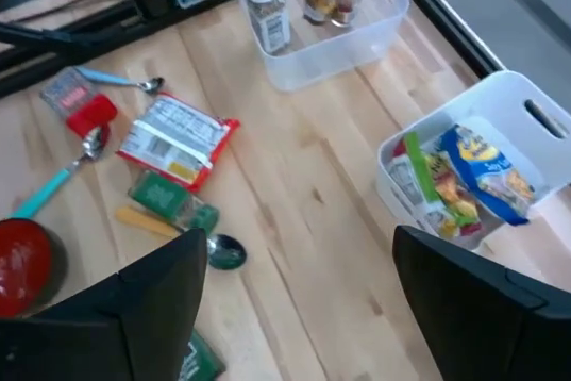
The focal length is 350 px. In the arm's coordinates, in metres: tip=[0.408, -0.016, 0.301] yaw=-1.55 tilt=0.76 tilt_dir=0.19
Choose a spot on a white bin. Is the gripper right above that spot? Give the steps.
White bin: at (552, 159)
Spot straight below the gripper: (327, 305)
Error right in the picture ≈ 0.262 m
Error up in the picture ≈ 0.153 m
Picture right, in the arm's axes = (cos(yaw), sin(yaw)) = (cos(-1.55), sin(-1.55)) = (0.021, -1.000)
Picture up, in the arm's axes = (-sin(yaw), cos(yaw)) = (1.000, 0.021)
Move = error right × picture right + error up × picture up = 0.262 × (0.021, -1.000) + 0.153 × (1.000, 0.021) = (0.159, -0.259) m
New position = tip + move = (0.408, -0.016) + (0.159, -0.259) = (0.567, -0.275) m
Distance to move = √(0.159² + (-0.259)²) = 0.304 m
Lined up (within 0.02 m)? 0.304 ≥ 0.02, so no
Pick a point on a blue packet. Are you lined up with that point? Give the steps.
Blue packet: at (493, 180)
Spot straight below the gripper: (327, 305)
Error right in the picture ≈ 0.167 m
Error up in the picture ≈ 0.109 m
Picture right, in the arm's axes = (cos(yaw), sin(yaw)) = (cos(-1.55), sin(-1.55)) = (0.021, -1.000)
Picture up, in the arm's axes = (-sin(yaw), cos(yaw)) = (1.000, 0.021)
Move = error right × picture right + error up × picture up = 0.167 × (0.021, -1.000) + 0.109 × (1.000, 0.021) = (0.113, -0.165) m
New position = tip + move = (0.408, -0.016) + (0.113, -0.165) = (0.521, -0.181) m
Distance to move = √(0.113² + (-0.165)²) = 0.200 m
Lined up (within 0.02 m)? 0.200 ≥ 0.02, so no
